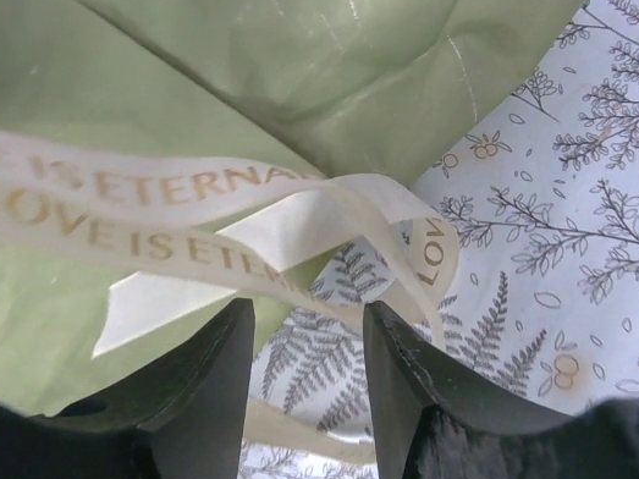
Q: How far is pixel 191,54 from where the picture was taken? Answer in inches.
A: 7 inches
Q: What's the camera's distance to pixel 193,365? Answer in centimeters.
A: 9 centimeters
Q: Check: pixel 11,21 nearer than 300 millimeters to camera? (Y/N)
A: Y
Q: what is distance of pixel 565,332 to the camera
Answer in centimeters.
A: 21 centimeters
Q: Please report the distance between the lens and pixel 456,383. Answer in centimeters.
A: 9 centimeters
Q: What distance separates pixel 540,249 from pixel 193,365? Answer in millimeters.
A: 164 millimeters
